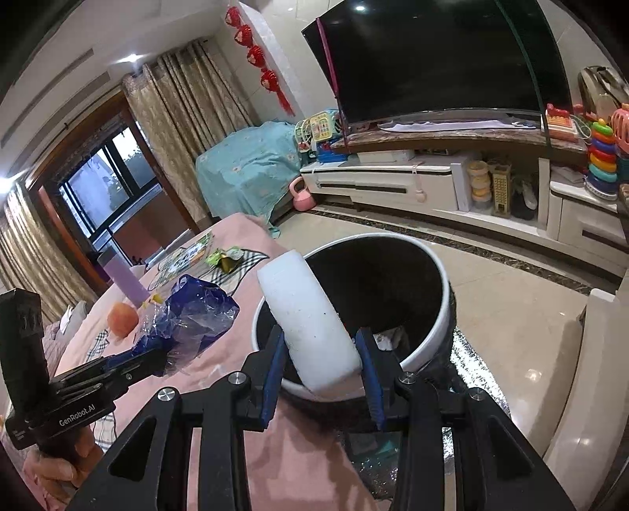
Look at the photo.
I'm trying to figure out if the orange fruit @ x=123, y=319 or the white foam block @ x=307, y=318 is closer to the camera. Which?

white foam block

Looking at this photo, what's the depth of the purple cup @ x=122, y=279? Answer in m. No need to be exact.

0.51

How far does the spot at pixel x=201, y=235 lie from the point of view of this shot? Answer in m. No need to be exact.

0.73

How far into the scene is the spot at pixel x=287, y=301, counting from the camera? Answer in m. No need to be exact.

0.12

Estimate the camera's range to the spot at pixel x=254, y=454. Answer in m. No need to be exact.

0.16

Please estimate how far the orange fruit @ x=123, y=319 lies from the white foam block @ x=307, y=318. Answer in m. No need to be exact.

0.60

